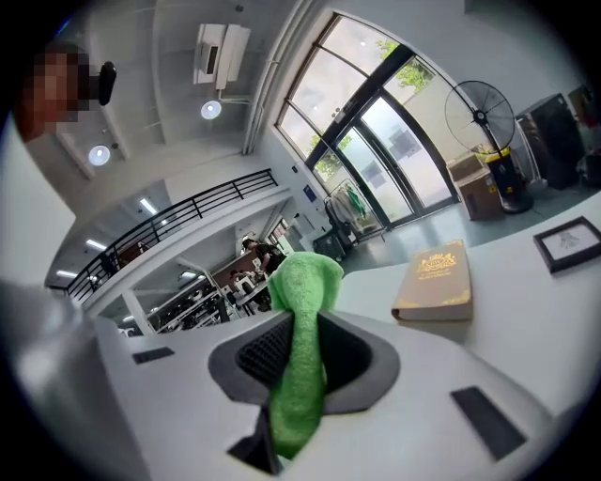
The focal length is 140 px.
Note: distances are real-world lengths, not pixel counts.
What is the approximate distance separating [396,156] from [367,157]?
2.049ft

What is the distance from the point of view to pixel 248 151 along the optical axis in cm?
456.5

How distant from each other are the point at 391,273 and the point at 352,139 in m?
3.265

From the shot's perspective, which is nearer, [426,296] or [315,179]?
[426,296]

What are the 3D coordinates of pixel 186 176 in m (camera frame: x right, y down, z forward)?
(-3.690, -1.921, 3.357)

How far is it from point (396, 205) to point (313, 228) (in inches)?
105.02

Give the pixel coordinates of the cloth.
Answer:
[300,292]

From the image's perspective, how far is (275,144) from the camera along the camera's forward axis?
3922mm

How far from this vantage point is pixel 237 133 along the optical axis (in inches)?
173.43

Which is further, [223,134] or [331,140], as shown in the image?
[223,134]

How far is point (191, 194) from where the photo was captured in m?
3.351

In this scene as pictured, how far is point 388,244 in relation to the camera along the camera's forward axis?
2.517 meters

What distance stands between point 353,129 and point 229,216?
12.127 feet

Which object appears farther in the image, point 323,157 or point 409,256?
point 323,157

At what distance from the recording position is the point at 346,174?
10.626ft

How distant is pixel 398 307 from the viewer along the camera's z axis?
0.246m

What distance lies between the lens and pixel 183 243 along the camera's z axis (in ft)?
9.099

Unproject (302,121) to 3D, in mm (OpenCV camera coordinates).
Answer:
(-88, -3225, 3231)
